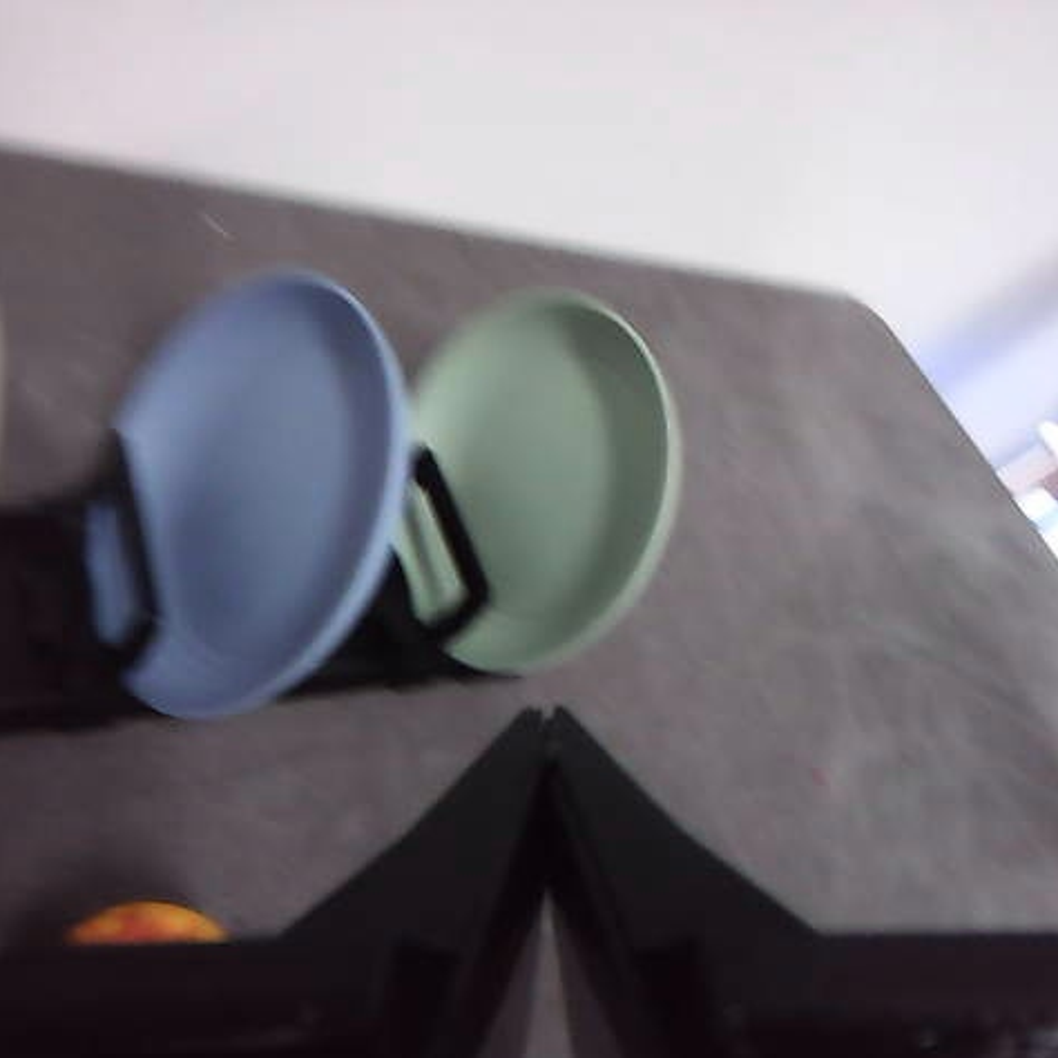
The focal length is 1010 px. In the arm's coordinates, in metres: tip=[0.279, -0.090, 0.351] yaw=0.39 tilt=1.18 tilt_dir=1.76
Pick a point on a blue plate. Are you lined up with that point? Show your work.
Blue plate: at (248, 494)
Spot straight below the gripper: below the picture
Offset right in the picture ≈ -0.030 m
Offset up in the picture ≈ 0.277 m
Picture right, in the arm's axes = (cos(yaw), sin(yaw)) = (cos(0.39), sin(0.39)) = (0.925, 0.380)
Picture up, in the arm's axes = (-sin(yaw), cos(yaw)) = (-0.380, 0.925)
Move = offset right · picture right + offset up · picture up = -0.030 · (0.925, 0.380) + 0.277 · (-0.380, 0.925) = (-0.133, 0.245) m
Target = tip + move = (0.279, -0.090) + (-0.133, 0.245) = (0.146, 0.155) m
Length of the move = √((-0.133)² + 0.245²) = 0.279 m
Lined up (within 0.02 m)? 0.279 ≥ 0.02, so no
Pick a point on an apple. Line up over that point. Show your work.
Apple: at (143, 920)
Spot straight below the gripper: below the picture
Offset right in the picture ≈ -0.019 m
Offset up in the picture ≈ 0.096 m
Picture right, in the arm's axes = (cos(yaw), sin(yaw)) = (cos(0.39), sin(0.39)) = (0.925, 0.380)
Picture up, in the arm's axes = (-sin(yaw), cos(yaw)) = (-0.380, 0.925)
Move = offset right · picture right + offset up · picture up = -0.019 · (0.925, 0.380) + 0.096 · (-0.380, 0.925) = (-0.054, 0.082) m
Target = tip + move = (0.279, -0.090) + (-0.054, 0.082) = (0.225, -0.008) m
Length of the move = √((-0.054)² + 0.082²) = 0.098 m
Lined up before the move (within 0.02 m)? 0.098 ≥ 0.02, so no
